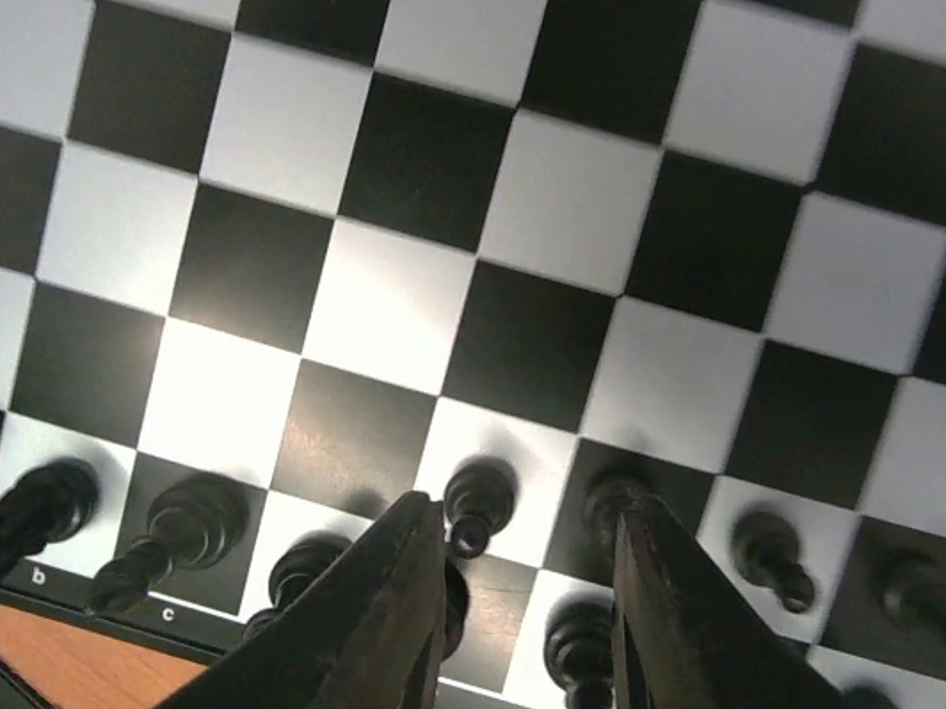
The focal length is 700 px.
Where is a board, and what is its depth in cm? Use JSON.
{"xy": [381, 173], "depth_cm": 14.8}
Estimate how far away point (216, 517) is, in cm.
14.9
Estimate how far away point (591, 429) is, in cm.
15.1
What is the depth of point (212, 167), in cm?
15.0
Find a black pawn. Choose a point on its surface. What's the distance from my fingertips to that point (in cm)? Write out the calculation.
Where the fingertips would meet: pixel (538, 533), depth ≈ 9.5 cm
Black pawn: pixel (200, 517), depth ≈ 14.7 cm
Ahead = object depth - fingertip depth = 14.7 - 9.5 = 5.2 cm
Right of the fingertips ≈ -7.2 cm
Down from the fingertips ≈ 1.5 cm
Distance = sqrt(ahead^2 + right^2 + down^2) = sqrt(5.2^2 + (-7.2)^2 + 1.5^2) = 9.0 cm
